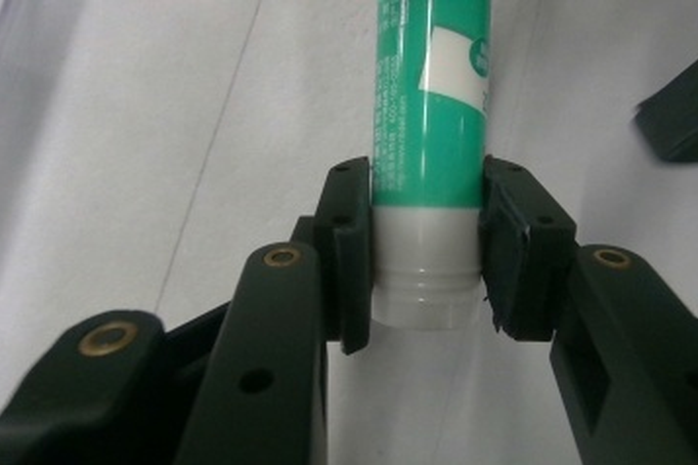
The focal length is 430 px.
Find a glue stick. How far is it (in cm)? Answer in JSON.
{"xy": [433, 32], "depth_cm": 7.6}
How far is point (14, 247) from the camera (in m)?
0.13
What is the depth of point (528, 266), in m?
0.07
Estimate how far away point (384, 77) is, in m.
0.08
